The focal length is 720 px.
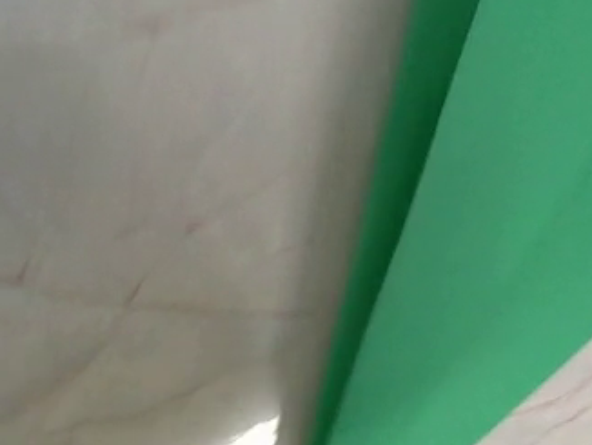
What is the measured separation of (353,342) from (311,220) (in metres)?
0.02

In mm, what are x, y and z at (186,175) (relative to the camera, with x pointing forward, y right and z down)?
(108, -16, -7)

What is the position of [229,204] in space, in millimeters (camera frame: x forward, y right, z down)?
(111, -10, -3)

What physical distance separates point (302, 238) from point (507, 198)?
41mm

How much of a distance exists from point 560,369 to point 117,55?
0.335ft

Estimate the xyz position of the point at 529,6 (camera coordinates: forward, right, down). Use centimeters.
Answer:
(12.8, 4.3, -4.0)

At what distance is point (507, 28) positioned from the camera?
0.13 metres

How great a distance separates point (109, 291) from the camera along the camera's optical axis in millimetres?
106

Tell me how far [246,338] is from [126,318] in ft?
0.06

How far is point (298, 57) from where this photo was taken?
11.3 centimetres

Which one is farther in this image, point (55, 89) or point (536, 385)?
point (536, 385)

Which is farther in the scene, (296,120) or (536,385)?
(536,385)

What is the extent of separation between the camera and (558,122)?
133 millimetres

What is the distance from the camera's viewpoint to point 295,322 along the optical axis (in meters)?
0.12

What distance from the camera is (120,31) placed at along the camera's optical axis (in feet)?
0.34

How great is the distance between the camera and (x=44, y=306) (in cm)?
10.3

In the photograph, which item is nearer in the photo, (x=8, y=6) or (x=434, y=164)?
(x=8, y=6)

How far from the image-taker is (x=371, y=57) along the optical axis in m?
0.12

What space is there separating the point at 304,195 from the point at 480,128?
0.04m

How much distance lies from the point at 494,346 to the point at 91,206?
0.08m

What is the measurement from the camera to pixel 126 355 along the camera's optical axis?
0.11 metres
